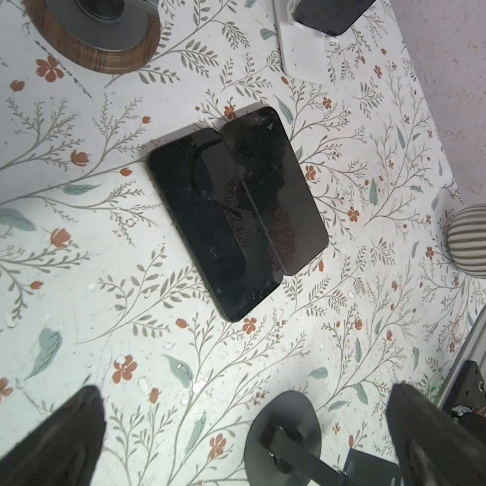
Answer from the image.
**Would at least one of these be false in the camera view: 'the phone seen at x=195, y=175 is right of the gripper', 'the gripper is left of the phone'?**
yes

**Splitting the photo into two halves along a vertical line through the gripper, is the phone found in the left or right part?**
left

